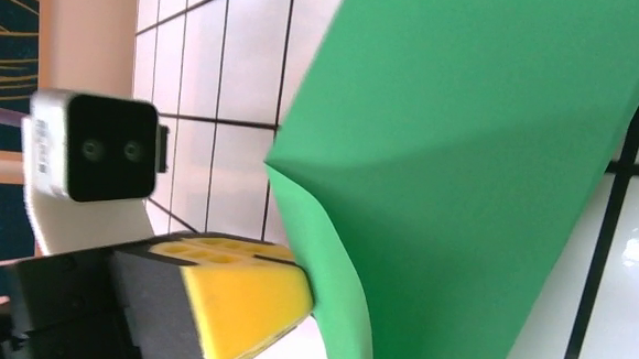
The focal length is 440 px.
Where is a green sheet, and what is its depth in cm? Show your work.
Pixel: (465, 104)
Opposite edges: (289, 112), (560, 248)
Apparent size = √((560 - 289)² + (248 - 112)²) = 303 px
True size ≈ 9.3 cm
Distance from the camera = focal length × true size / apparent size = 440 × 9.3 / 303 = 13.5 cm
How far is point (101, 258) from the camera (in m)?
0.165
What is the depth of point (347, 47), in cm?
13.7
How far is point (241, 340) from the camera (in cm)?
13.5
